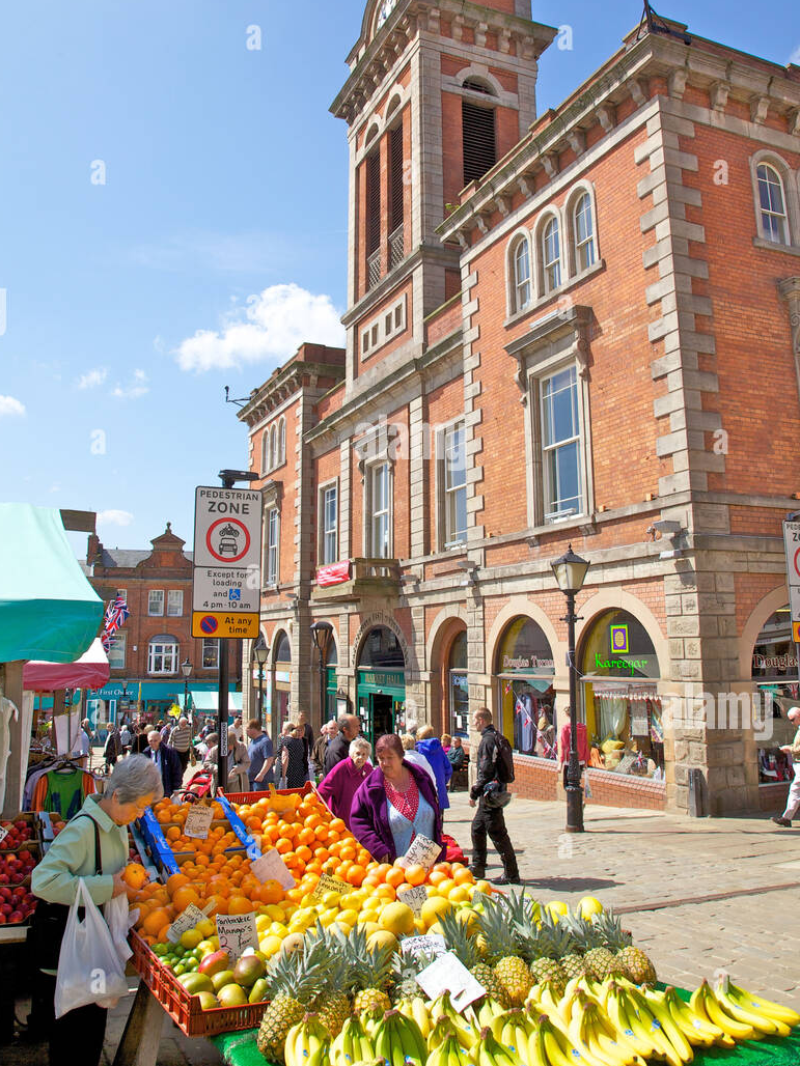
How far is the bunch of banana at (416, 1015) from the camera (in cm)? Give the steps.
Opposite edges: (396, 1001), (429, 1035)
Real size ~ 19.6 cm
Size in the image = sqrt((429 - 396)**2 + (1035 - 1001)**2) = 47 px
Focal length ~ 830 px
Depth = focal length * real size / size in the image = 830 * 19.6 / 47 = 346.1 cm
